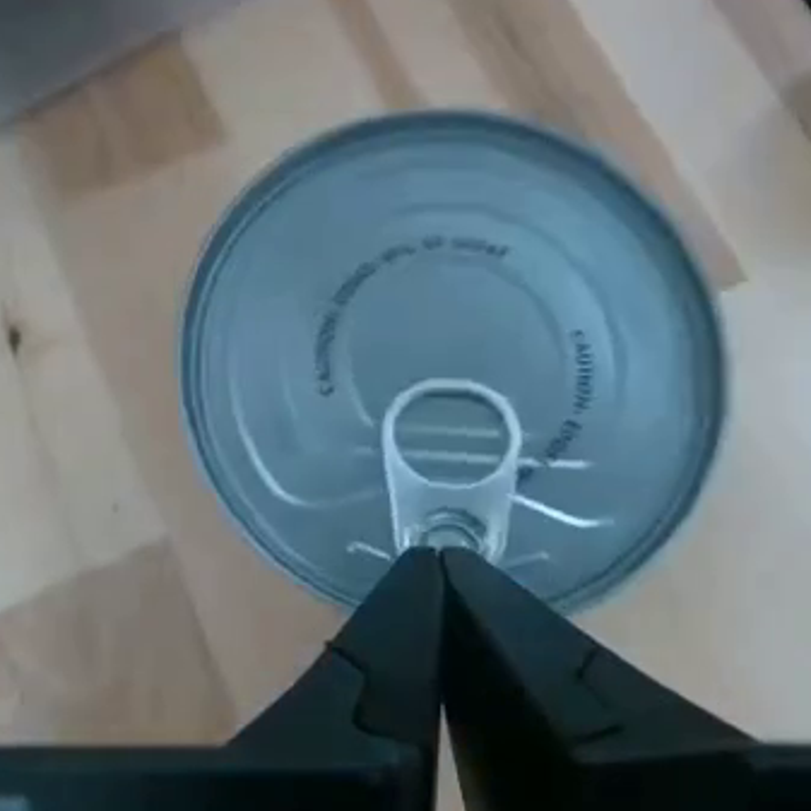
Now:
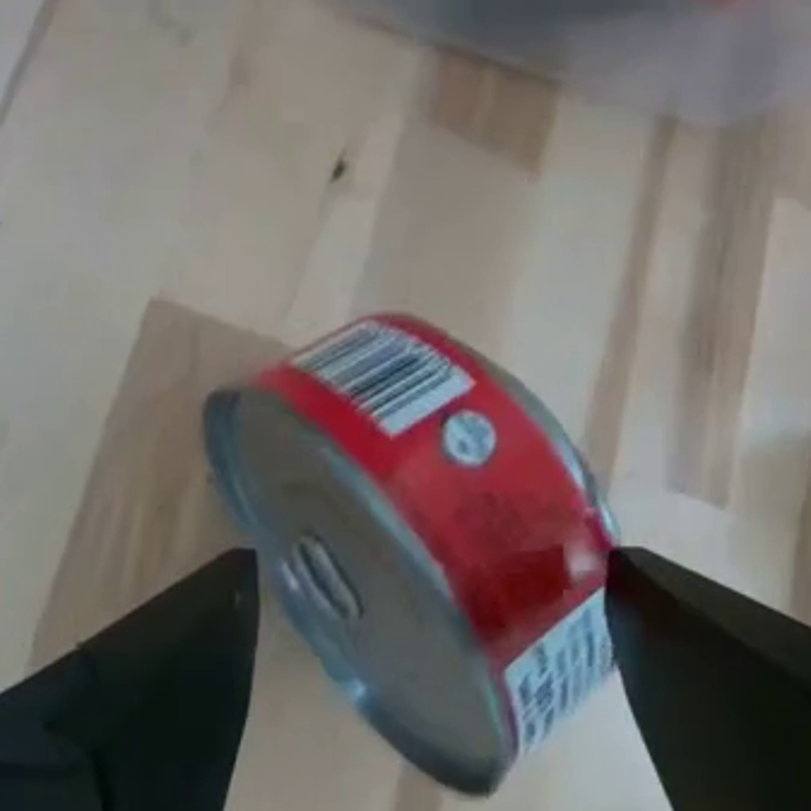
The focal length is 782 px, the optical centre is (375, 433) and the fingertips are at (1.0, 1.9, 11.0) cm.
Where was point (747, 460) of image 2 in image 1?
[728, 204]
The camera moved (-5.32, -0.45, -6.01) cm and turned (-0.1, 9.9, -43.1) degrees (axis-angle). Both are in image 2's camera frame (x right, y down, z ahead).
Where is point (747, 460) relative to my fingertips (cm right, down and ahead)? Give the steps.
Match in image 1: (728, 204)
Lens distortion: small
Without the rotation = (728, 204) rotated by (0.1, -9.9, 43.1) degrees = (642, 454)
Disparity in x = 642 - 747 = -105 px
Pixels from centre = 642 - 375 = 267 px
Depth = (focal length × move right - pixels from centre × move ahead) / disparity = (782 × (-5.32) - 267 × (-6.01)) / (-105) = (-4160.24 - (-1604.67)) / (-105) = -2555.57 / (-105) = 24.3 cm
Right of the camera = (x - centre x) × depth / focal length = (747 - 375) × 24.3 / 782 = 11.6 cm
Down from the camera = (y - centre y) × depth / focal length = (460 - 433) × 24.3 / 782 = 0.8 cm
Offset = (right, down, depth) - fingertips = (11.6, 0.8, 24.3) - (1.0, 1.9, 11.0) = (10.6, -1.1, 13.3) cm
Is that point where the fingertips would close? no
